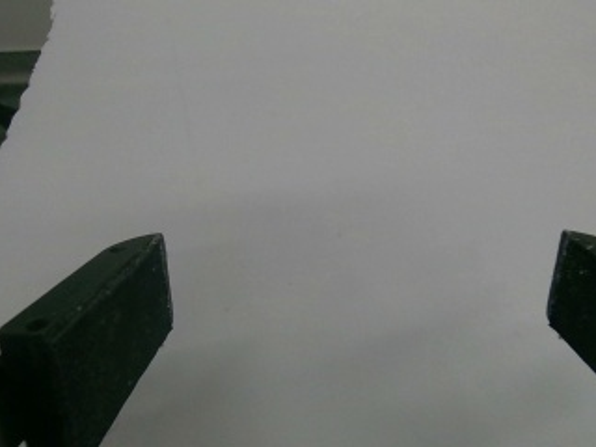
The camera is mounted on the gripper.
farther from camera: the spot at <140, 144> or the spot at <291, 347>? The spot at <140, 144> is further away.
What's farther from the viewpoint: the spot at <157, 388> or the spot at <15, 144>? The farther one is the spot at <15, 144>.
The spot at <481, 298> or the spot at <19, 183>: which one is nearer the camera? The spot at <481, 298> is the nearer one.
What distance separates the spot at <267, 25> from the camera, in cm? It's roughly 28.2 centimeters from the lens.
